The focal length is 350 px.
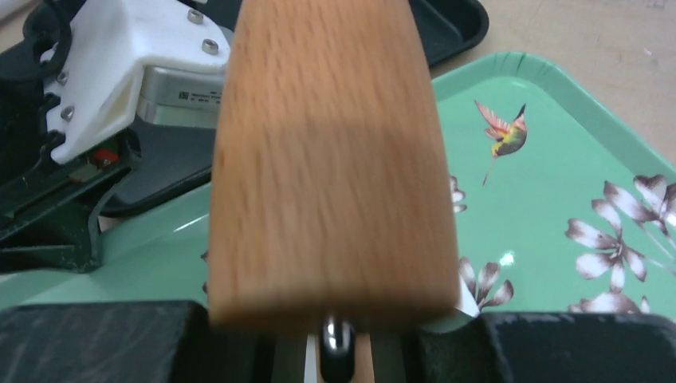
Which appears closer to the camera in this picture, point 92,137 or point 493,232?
point 92,137

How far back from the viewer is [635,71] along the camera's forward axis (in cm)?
28.9

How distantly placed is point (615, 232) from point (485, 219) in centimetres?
8.4

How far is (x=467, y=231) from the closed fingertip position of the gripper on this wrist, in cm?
11.1

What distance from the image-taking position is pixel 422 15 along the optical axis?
1.055 feet

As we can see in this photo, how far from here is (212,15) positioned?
326 millimetres

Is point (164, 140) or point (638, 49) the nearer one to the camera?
point (164, 140)

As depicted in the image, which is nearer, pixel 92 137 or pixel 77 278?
pixel 92 137

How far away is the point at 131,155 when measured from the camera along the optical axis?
5.42 inches

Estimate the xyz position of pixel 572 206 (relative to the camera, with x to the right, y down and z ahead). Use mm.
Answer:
(154, 7, 231)

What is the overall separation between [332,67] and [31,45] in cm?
15.0

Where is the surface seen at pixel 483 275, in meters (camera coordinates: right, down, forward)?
(0.085, 0.048, 0.211)

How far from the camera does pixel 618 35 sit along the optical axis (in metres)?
0.307

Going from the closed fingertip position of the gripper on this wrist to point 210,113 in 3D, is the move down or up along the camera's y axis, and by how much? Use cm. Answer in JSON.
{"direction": "up", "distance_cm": 5.7}

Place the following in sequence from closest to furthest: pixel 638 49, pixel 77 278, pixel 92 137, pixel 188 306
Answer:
1. pixel 188 306
2. pixel 92 137
3. pixel 77 278
4. pixel 638 49

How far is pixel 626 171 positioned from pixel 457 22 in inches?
7.15

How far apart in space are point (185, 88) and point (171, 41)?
16 millimetres

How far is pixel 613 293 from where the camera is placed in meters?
0.206

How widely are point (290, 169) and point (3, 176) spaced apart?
0.396 feet

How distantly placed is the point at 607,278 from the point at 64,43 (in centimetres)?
30.1

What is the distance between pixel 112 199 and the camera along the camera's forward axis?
238 millimetres

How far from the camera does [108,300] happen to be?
0.207 meters

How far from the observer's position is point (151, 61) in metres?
0.109

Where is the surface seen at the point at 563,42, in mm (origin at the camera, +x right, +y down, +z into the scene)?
(195, -137, 305)

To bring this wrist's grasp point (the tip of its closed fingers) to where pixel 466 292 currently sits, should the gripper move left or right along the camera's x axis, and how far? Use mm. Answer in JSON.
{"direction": "right", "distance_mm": 75}

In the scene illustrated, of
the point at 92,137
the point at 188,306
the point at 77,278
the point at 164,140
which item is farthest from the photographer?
the point at 164,140

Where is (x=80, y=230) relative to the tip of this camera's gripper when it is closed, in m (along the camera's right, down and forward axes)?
(-0.134, -0.009, 0.027)
